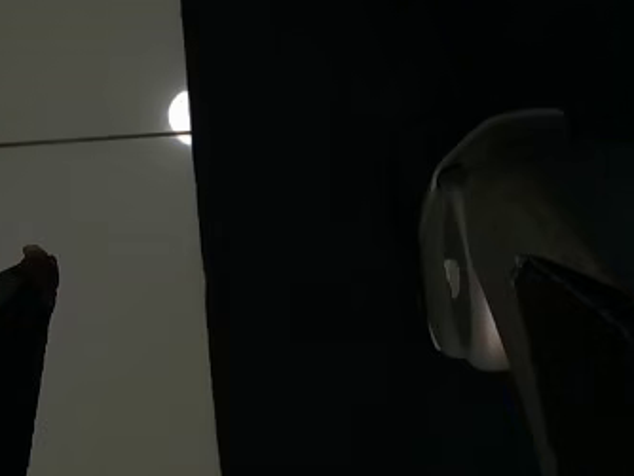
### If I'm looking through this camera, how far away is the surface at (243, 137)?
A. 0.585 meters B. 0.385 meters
A

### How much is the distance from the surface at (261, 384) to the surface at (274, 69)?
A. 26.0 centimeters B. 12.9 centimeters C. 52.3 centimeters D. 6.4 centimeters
A

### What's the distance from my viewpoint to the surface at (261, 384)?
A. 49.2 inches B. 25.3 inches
B

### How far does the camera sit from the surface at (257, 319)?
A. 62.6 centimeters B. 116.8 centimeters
A

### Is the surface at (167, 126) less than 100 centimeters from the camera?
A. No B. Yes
B

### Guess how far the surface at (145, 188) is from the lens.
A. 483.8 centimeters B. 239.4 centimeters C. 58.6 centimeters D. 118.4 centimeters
C

